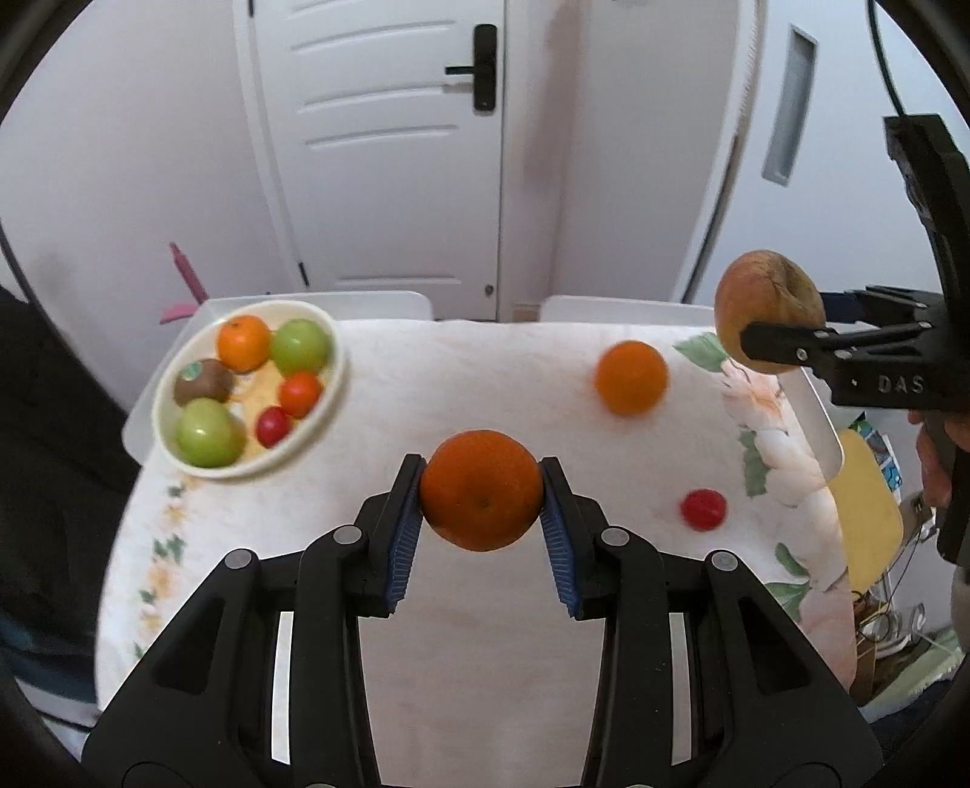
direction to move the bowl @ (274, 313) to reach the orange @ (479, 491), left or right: right
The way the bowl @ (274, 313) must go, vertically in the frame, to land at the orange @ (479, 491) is down.
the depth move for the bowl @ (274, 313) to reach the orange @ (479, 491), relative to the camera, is closer
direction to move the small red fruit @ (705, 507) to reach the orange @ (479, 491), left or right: left
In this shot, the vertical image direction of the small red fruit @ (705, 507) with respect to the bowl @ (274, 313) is down.
